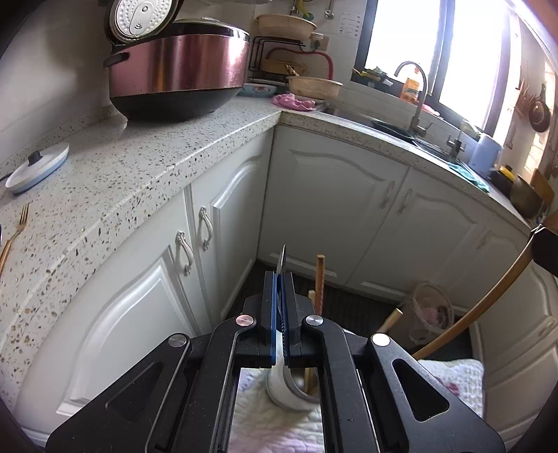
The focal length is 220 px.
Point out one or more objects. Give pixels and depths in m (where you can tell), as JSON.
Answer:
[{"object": "speckled counter", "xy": [146, 167], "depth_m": 0.218}, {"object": "white utensil holder", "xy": [289, 393], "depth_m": 0.191}, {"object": "gold fork", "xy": [16, 229]}, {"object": "open pink rice cooker", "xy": [178, 69], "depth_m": 0.269}, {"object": "long wooden handle", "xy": [488, 299]}, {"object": "metal spoon", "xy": [281, 259]}]

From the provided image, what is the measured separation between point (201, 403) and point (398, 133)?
1.038 m

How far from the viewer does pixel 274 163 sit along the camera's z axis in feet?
2.364

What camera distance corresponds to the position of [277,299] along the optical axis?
0.104 metres

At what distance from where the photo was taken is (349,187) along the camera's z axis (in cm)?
68.8

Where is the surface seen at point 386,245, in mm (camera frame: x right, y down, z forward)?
(440, 68, 778)

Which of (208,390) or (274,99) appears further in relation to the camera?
(274,99)

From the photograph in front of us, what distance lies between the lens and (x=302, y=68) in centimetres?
88.4

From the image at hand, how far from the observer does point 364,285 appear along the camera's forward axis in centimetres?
94.4

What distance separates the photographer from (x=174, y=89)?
0.290m

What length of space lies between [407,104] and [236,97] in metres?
0.877

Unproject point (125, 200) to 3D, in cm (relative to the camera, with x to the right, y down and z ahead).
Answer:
(-14.4, -2.6, 16.9)

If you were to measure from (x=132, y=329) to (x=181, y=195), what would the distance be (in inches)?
8.57

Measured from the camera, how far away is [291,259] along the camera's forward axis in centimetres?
99.2

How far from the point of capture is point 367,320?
91.2 cm

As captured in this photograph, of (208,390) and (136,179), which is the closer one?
(208,390)

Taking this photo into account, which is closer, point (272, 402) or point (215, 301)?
point (272, 402)

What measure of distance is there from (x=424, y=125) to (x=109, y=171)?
1.225m
